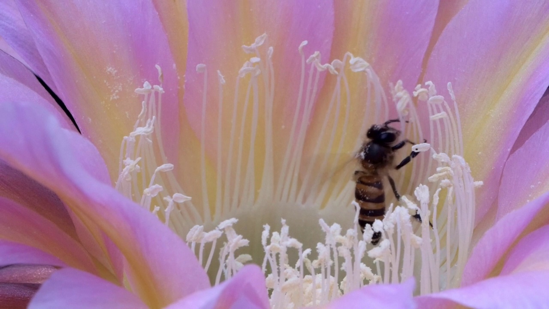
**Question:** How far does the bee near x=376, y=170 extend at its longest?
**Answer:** 12mm

